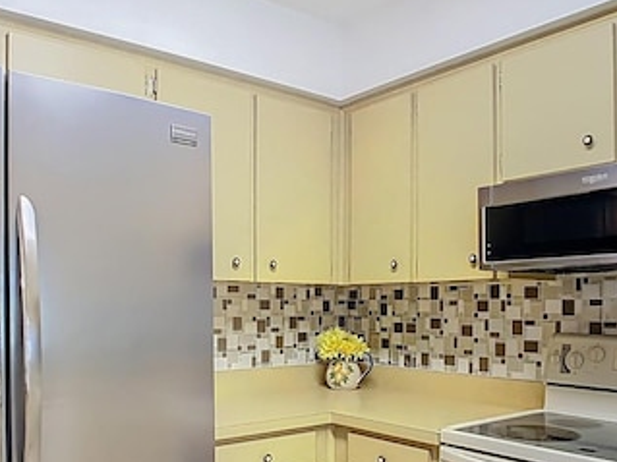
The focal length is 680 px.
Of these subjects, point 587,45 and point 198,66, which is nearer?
point 587,45

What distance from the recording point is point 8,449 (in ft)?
4.42

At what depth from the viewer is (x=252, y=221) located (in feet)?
8.20

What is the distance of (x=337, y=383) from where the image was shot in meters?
2.75

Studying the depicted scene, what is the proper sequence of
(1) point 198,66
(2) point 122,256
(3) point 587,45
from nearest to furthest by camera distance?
(2) point 122,256 → (3) point 587,45 → (1) point 198,66

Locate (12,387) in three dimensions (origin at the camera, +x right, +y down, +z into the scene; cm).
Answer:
(-60, 32, 136)

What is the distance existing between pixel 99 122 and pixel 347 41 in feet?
4.81

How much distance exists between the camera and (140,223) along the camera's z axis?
5.26ft

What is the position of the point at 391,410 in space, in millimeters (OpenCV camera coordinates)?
(280, 607, 2224)

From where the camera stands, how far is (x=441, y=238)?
7.77 feet

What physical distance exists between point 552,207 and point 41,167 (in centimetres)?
132

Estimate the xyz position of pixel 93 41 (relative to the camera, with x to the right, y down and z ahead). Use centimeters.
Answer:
(-66, -57, 219)

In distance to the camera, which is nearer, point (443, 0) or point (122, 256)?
point (122, 256)

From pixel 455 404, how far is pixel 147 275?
1.31 metres

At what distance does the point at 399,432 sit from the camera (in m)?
1.97

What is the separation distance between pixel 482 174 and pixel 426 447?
0.90 meters

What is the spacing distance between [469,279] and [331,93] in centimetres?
96

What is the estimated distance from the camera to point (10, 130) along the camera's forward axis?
1.44 meters

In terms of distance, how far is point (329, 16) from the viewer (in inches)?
107

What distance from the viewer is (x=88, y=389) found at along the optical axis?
1464 mm

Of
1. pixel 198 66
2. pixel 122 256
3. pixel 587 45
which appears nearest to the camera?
pixel 122 256

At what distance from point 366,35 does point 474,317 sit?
1156 millimetres
